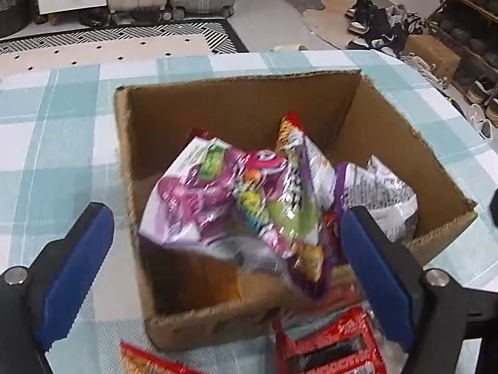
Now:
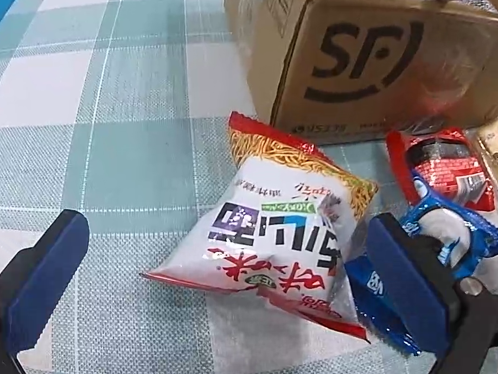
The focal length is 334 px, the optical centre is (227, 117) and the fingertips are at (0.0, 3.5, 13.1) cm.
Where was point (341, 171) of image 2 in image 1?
out of view
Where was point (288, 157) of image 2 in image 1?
out of view
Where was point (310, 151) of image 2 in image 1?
out of view
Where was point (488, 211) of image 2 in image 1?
out of view
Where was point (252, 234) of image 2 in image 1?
out of view
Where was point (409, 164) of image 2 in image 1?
[287, 371]
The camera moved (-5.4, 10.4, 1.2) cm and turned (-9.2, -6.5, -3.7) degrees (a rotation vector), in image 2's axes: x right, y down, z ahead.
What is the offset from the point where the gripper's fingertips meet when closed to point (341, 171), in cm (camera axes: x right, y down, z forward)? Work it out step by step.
Match in image 1: out of view, so can't triangulate
Depth ≈ 13.9 cm
Right of the camera ≈ 5.0 cm
Down from the camera ≈ 2.4 cm
From the fingertips = (right, down, depth) − fingertips = (5.0, 2.4, 13.9) − (0.0, 3.5, 13.1) = (5.0, -1.1, 0.8) cm
Would the fingertips close on that exact spot? no
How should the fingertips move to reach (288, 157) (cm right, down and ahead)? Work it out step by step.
Match in image 1: out of view, so can't triangulate
Depth ≈ 13.9 cm
Right of the camera = (x − centre x) × depth ÷ focal length = (288 − 227) × 13.9 ÷ 334 = 2.5 cm
Down from the camera = (y − centre y) × depth ÷ focal length = (157 − 117) × 13.9 ÷ 334 = 1.7 cm
From the fingertips = (right, down, depth) − fingertips = (2.5, 1.7, 13.9) − (0.0, 3.5, 13.1) = (2.5, -1.8, 0.8) cm
Would the fingertips close on that exact spot? maybe
